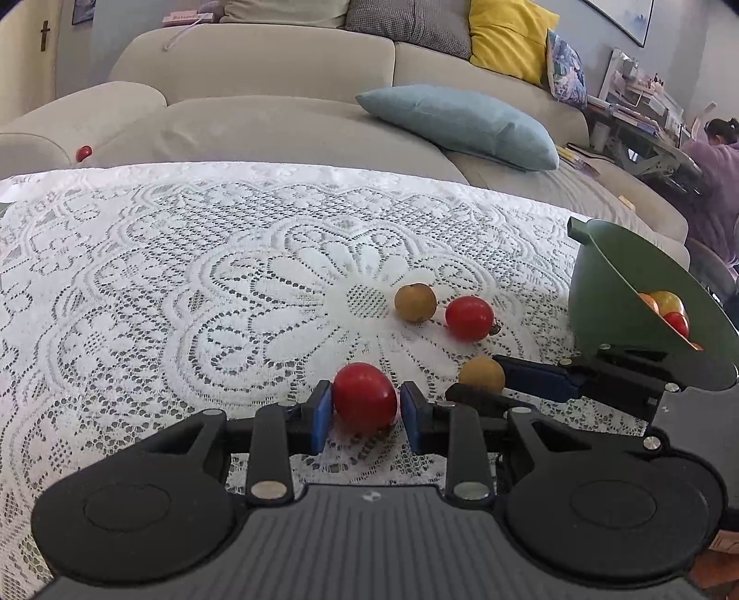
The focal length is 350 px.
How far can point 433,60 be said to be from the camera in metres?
0.986

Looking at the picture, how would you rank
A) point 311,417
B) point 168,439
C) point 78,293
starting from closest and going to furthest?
point 168,439 < point 311,417 < point 78,293

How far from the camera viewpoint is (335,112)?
67.1 cm

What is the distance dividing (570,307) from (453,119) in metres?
0.548

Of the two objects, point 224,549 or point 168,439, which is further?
point 168,439

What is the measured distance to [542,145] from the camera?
59.6 cm

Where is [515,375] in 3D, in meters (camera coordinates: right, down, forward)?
(0.079, 0.037, 0.175)

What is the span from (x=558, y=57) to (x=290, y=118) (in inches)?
48.98

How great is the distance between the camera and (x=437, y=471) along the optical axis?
150 mm

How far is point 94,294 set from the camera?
0.598ft

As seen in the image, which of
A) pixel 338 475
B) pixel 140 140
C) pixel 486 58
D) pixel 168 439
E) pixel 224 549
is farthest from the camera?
pixel 486 58

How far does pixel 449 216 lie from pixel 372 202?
3.52 inches

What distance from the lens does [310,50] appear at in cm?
87.7

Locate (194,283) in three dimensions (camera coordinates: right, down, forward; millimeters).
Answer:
(-121, -17, 214)

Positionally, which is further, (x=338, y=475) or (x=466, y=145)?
(x=466, y=145)

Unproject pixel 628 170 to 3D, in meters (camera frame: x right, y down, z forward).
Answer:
(1.237, -0.666, 1.215)

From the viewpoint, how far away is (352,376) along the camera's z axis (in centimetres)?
14.6

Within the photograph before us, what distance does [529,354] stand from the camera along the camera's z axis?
22.7 centimetres

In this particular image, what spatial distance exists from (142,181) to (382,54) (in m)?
0.995

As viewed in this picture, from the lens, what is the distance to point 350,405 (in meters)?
0.141

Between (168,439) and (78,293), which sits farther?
(78,293)

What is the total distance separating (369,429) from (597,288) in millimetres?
173

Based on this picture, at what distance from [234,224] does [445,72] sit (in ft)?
3.713
